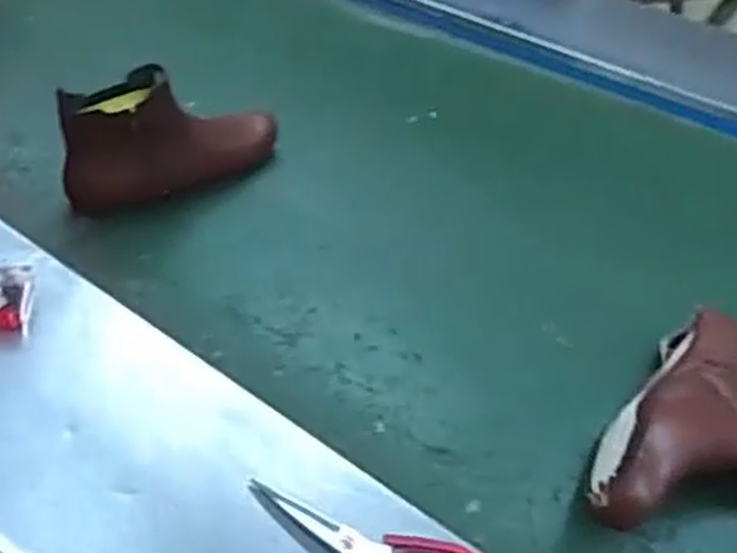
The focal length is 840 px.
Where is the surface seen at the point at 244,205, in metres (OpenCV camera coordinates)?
(-0.144, -0.081, 0.955)

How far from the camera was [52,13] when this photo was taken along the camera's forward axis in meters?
1.198

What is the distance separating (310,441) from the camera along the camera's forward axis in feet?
2.221

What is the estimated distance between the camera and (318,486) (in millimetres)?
646

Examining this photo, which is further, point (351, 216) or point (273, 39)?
point (273, 39)

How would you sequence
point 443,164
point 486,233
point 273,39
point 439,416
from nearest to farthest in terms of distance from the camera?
point 439,416 < point 486,233 < point 443,164 < point 273,39

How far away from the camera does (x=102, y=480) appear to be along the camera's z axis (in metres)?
0.627

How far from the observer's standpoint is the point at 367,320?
837mm

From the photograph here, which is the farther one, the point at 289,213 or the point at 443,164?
the point at 443,164

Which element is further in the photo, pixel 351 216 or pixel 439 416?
pixel 351 216

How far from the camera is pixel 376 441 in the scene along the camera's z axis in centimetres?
73.1

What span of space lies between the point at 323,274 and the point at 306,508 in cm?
30.6

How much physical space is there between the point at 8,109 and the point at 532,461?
2.378 ft

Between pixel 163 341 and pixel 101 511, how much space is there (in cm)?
17.1

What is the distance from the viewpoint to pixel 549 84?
120.2 cm

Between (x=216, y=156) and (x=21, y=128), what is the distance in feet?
0.866

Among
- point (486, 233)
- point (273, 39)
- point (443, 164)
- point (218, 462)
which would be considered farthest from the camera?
point (273, 39)

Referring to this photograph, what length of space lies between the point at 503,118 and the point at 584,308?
34.0cm

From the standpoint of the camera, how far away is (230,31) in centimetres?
124.4

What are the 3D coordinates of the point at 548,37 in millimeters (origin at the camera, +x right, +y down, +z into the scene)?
(248, -344, 1283)

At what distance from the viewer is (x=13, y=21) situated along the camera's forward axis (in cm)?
116.3

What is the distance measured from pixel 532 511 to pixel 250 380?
25.0 cm

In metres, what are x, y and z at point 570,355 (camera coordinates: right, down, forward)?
(0.181, 0.073, 0.845)
